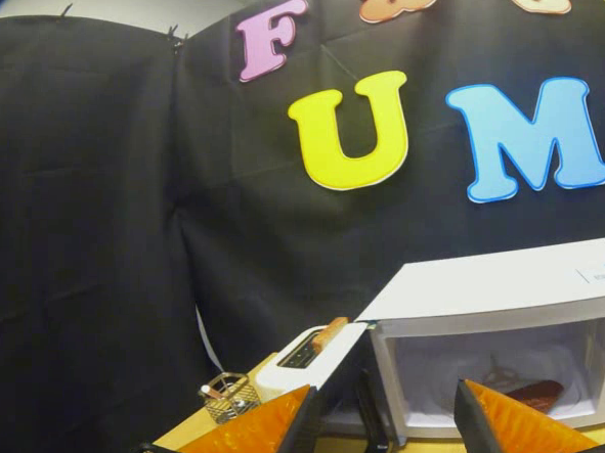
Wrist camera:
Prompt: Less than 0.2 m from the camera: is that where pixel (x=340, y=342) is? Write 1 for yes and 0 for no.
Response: 0

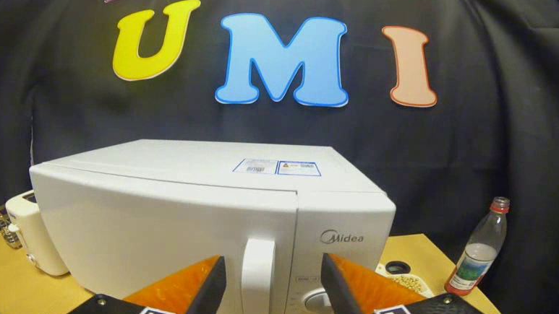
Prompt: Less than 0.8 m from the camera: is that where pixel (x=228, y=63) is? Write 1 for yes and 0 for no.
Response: 1

